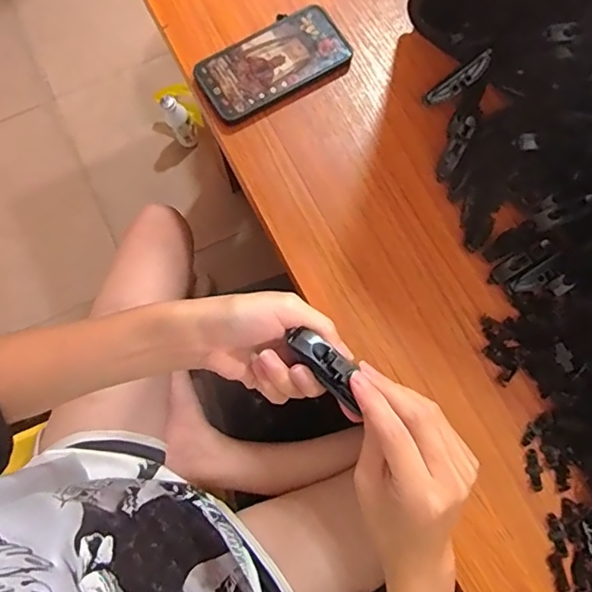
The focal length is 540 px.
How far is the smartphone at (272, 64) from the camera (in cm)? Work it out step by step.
Opposite edges: (206, 98), (337, 28)
True size parallel to the image plane ~ 16.1 cm
Apparent size = sqrt((337 - 206)**2 + (98 - 28)**2) = 149 px
Depth = focal length * true size / apparent size = 540 * 16.1 / 149 = 58.3 cm
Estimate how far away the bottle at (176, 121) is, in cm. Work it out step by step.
Opposite edges: (163, 96), (195, 146)
True size parallel to the image plane ~ 13.3 cm
Apparent size = sqrt((195 - 163)**2 + (146 - 96)**2) = 59 px
Depth = focal length * true size / apparent size = 540 * 13.3 / 59 = 121.7 cm
